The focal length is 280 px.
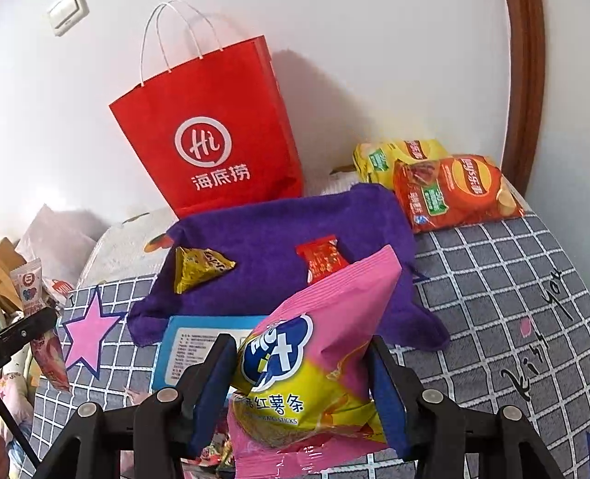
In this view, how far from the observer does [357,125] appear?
488 mm

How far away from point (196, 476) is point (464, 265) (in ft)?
1.219

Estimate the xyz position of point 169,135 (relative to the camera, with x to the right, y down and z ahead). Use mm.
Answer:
(-179, -154, 362)

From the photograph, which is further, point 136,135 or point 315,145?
point 315,145

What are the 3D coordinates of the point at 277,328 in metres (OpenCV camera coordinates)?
(-0.007, 0.032, 0.101)

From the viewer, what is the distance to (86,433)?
0.047m

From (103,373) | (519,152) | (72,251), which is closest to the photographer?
(103,373)

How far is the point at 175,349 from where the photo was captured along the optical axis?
257 millimetres

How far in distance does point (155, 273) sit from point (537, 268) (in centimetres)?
58.2

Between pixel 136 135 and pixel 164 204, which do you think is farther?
pixel 164 204

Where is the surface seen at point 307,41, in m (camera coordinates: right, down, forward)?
(0.018, -0.326, 0.382)

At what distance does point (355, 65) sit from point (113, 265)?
587 millimetres

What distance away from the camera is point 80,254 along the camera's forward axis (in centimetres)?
55.6

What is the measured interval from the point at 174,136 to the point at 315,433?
39.7 centimetres

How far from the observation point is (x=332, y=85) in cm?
43.6

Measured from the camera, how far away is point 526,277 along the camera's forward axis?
10.66 inches

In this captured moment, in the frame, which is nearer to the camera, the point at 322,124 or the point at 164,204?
the point at 322,124

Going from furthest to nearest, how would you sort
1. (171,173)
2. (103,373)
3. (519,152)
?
(519,152), (171,173), (103,373)

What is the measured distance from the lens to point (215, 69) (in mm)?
302

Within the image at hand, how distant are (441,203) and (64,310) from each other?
0.701 metres

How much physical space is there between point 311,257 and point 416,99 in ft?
1.190

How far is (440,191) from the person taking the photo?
350mm

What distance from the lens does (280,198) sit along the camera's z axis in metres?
0.452
